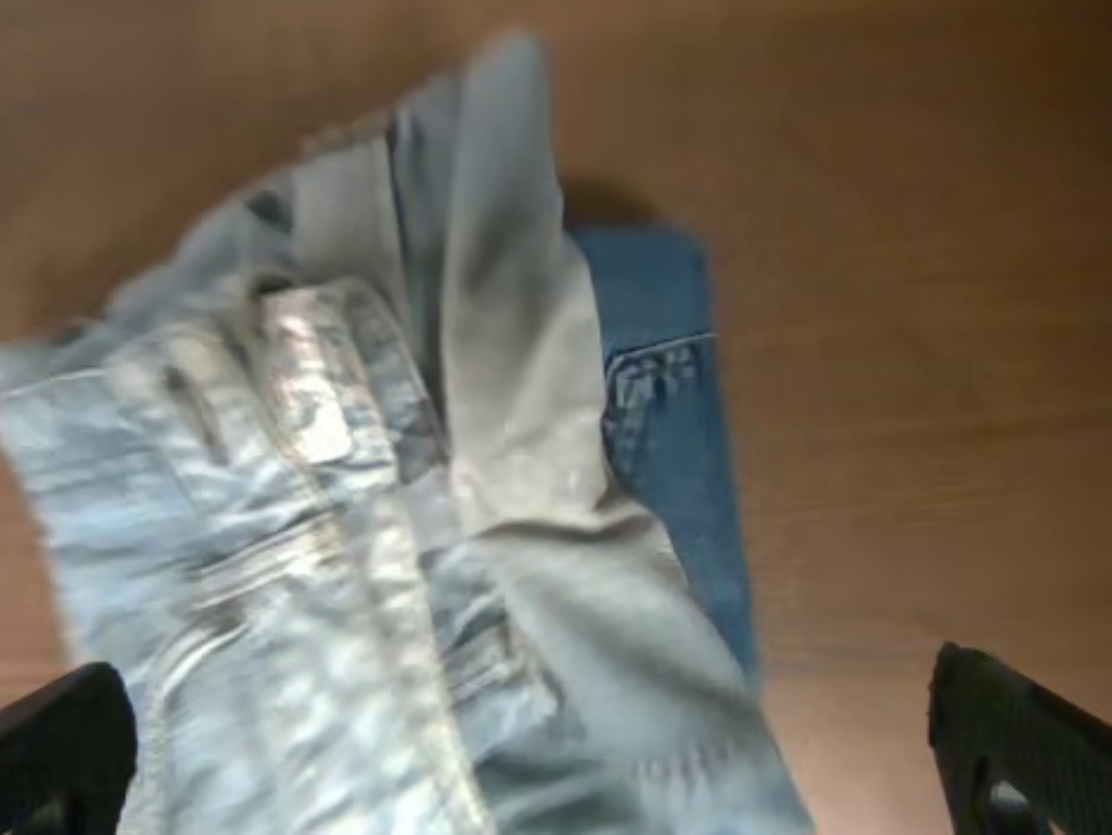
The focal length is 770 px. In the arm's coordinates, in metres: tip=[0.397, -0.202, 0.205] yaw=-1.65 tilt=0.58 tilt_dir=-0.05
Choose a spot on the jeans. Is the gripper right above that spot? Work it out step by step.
Jeans: at (366, 546)
Spot straight below the gripper: (507, 617)
Offset right in the image: about -0.041 m
Offset up in the image: about 0.019 m
Image right, in the arm's axes = (cos(yaw), sin(yaw)) = (cos(-1.65), sin(-1.65)) = (-0.079, -0.997)
Image up, in the arm's axes = (-sin(yaw), cos(yaw)) = (0.997, -0.079)
Move = offset right * image right + offset up * image up = -0.041 * (-0.079, -0.997) + 0.019 * (0.997, -0.079) = (0.022, 0.039) m
New position = tip + move = (0.397, -0.202) + (0.022, 0.039) = (0.419, -0.163) m
Distance to move = sqrt(0.022^2 + 0.039^2) = 0.045 m
Lined up (within 0.02 m)? 0.045 >= 0.02, so no
